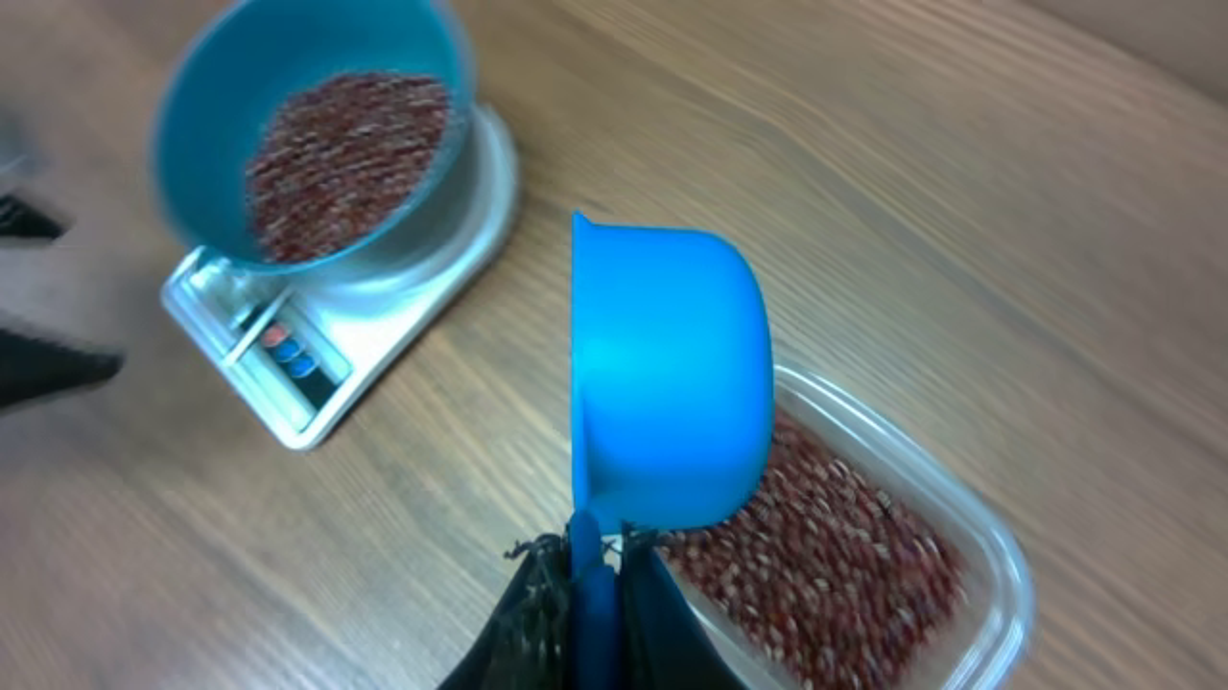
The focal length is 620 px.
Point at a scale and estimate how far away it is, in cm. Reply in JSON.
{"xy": [346, 317], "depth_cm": 36.1}
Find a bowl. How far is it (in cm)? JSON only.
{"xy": [317, 115], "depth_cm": 35.8}
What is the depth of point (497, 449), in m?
0.35
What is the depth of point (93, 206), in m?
0.44
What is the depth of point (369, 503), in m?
0.35
